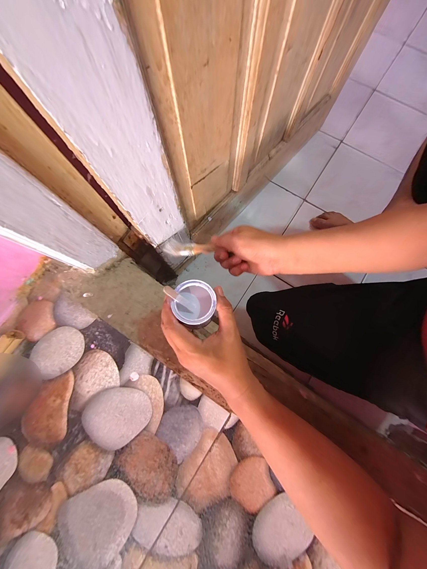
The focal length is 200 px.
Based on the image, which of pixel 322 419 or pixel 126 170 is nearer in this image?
pixel 126 170

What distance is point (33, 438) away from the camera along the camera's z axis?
0.924 feet

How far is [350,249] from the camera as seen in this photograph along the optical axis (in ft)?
0.917

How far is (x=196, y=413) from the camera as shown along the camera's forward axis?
0.287m

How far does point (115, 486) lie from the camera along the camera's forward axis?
270 millimetres

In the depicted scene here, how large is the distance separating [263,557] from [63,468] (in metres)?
0.287

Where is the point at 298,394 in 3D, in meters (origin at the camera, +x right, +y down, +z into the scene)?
(0.139, 0.181, 0.327)

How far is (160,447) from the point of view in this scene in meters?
0.279

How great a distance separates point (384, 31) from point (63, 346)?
1656 millimetres

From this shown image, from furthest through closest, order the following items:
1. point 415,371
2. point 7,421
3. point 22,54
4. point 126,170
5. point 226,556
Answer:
point 415,371 → point 7,421 → point 226,556 → point 126,170 → point 22,54

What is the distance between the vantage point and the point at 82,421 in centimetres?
28.7

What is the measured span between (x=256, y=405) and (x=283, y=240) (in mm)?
218

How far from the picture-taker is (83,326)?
313 millimetres

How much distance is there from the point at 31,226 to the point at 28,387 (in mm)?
244

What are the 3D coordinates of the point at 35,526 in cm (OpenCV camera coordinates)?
(-23.3, 31.7, 26.2)

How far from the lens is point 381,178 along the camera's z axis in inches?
29.67

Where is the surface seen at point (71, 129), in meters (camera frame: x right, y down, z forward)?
(-0.117, -0.127, 0.164)

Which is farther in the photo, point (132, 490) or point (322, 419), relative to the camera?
point (322, 419)

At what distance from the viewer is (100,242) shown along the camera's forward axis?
312 mm

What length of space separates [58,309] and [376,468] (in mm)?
539

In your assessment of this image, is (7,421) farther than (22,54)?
Yes

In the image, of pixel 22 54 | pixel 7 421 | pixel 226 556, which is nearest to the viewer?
pixel 22 54

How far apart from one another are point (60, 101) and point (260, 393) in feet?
1.120
